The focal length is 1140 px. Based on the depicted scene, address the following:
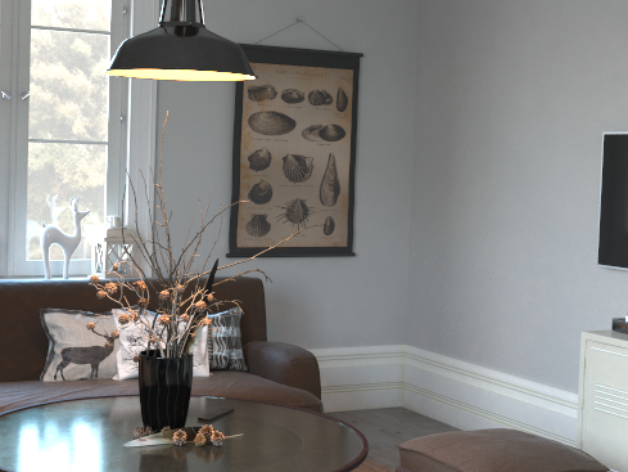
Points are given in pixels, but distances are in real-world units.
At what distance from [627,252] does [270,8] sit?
2311mm

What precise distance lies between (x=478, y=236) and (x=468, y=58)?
3.13 ft

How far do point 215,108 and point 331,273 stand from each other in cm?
116

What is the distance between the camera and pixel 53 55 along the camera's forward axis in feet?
18.4

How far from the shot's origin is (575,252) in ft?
17.7

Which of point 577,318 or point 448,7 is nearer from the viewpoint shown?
point 577,318

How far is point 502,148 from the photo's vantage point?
5884mm

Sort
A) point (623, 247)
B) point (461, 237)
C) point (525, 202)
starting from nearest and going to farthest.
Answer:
point (623, 247), point (525, 202), point (461, 237)

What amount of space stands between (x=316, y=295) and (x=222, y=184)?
848 mm

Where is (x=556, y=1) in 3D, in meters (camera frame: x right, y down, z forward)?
(1.17, -1.13, 5.52)

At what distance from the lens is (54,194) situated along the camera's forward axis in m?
5.66

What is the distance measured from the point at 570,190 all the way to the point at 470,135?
2.78ft

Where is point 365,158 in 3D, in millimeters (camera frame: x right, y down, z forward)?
(289, -437, 6456)

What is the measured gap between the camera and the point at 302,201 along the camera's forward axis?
6.24 meters

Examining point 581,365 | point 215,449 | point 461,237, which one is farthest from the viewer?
point 461,237

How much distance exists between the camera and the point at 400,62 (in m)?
6.52

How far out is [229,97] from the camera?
19.8 feet

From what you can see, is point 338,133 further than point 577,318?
Yes

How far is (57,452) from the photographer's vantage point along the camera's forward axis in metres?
3.47

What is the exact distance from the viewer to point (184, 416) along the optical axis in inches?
146

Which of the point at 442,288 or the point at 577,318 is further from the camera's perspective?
the point at 442,288

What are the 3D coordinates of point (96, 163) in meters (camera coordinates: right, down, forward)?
(-1.11, -0.37, 5.75)

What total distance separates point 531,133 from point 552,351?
1.08 metres
